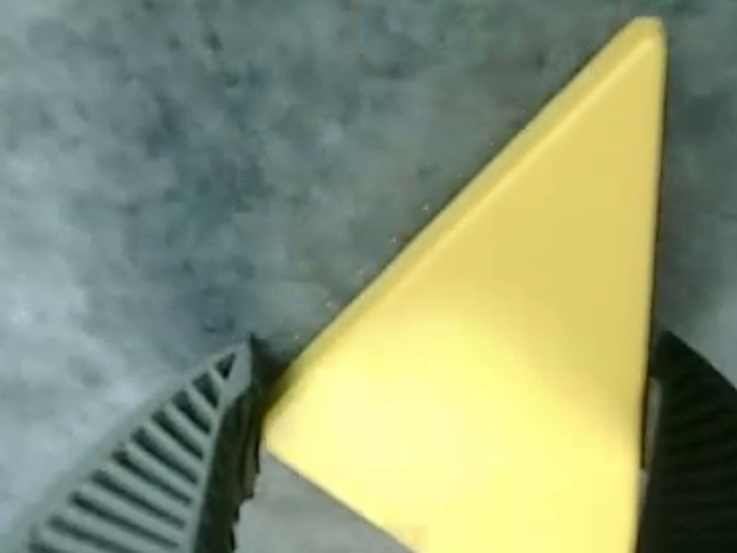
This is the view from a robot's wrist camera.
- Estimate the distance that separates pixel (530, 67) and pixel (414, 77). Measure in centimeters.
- 1.5cm
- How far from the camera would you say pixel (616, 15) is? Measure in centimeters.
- 11.1cm
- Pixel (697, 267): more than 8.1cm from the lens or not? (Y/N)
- Y
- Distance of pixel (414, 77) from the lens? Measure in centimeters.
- 11.5cm
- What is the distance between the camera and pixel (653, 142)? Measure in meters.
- 0.108m
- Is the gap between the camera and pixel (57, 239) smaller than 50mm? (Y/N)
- N
